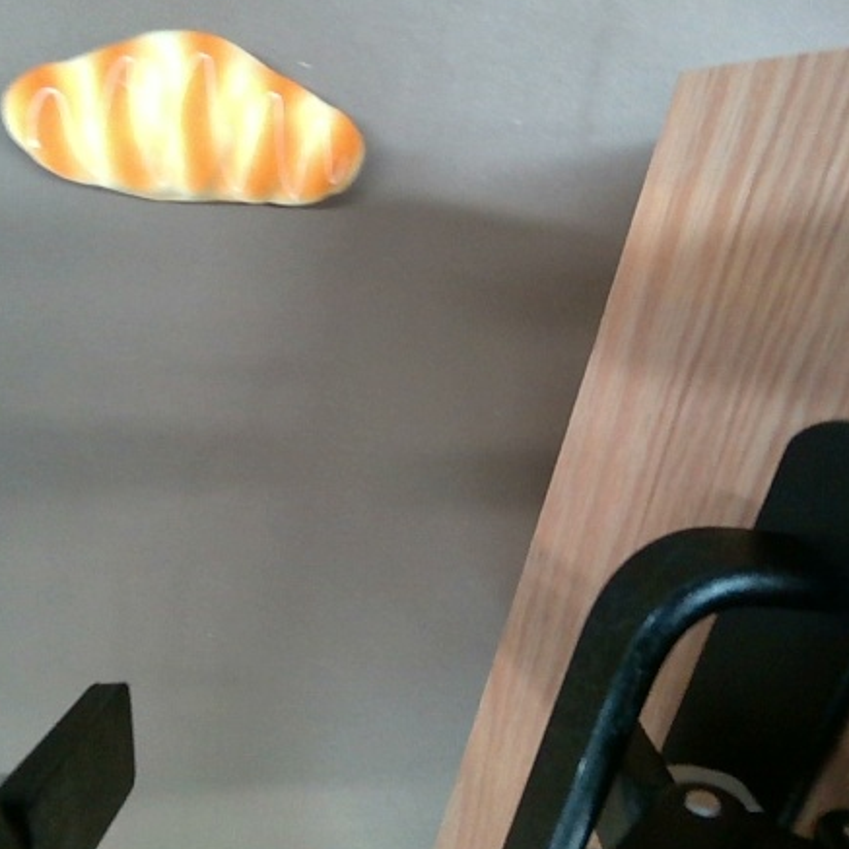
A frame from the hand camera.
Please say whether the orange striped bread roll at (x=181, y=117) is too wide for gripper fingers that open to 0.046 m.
yes
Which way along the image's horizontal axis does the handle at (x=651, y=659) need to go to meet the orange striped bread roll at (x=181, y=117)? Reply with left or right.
left
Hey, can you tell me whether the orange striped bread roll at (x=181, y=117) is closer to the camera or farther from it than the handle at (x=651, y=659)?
farther
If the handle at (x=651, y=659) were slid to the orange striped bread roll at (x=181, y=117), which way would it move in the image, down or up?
up
